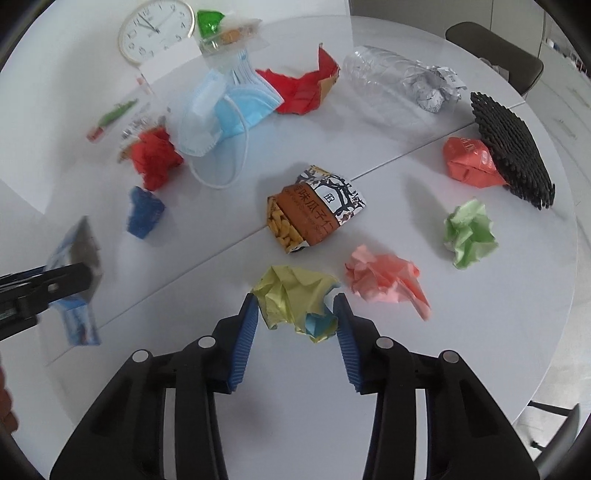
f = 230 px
The yellow paper wad seen at <295, 295> appears at a camera distance of 11.4 centimeters.
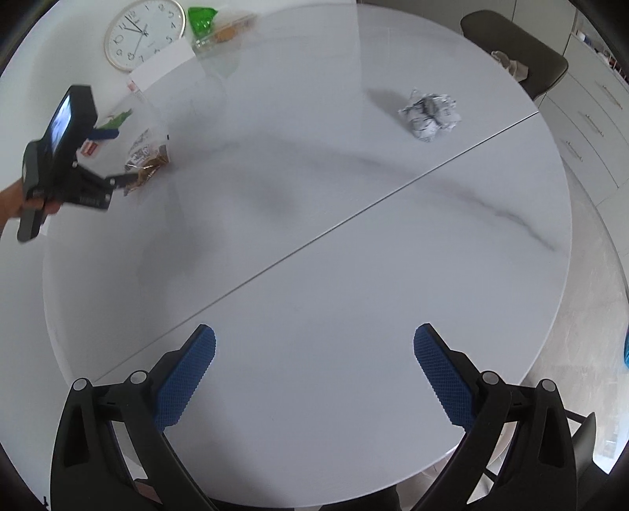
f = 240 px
The surface at <350, 243> appears at a camera distance of 21.0 centimeters.
